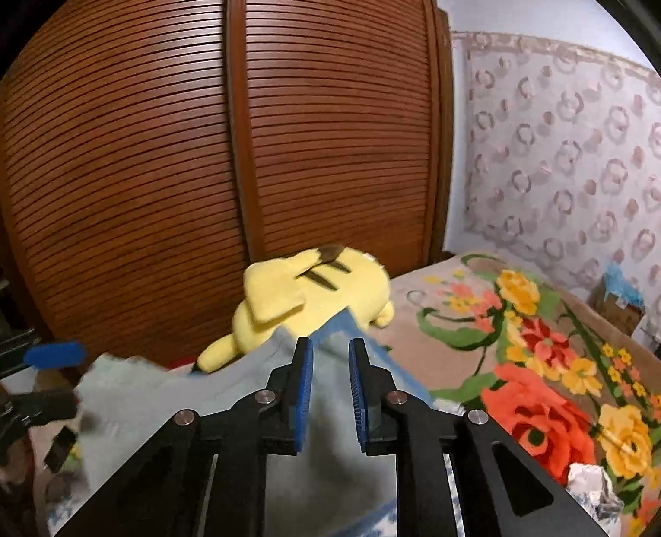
Between the point at 545,231 and the point at 191,131, which is further from where the shot was taken?
the point at 545,231
Report the depth value at the point at 311,269.
594 millimeters
the point at 509,309 vs the point at 456,172, which is further away
the point at 456,172
What distance is the point at 247,88 from the camera at?
513 millimeters
What is the distance between the camera and the point at 392,265?
1006 millimeters
Estimate the distance that separates the point at 456,172 and the point at 545,231.
747 millimeters
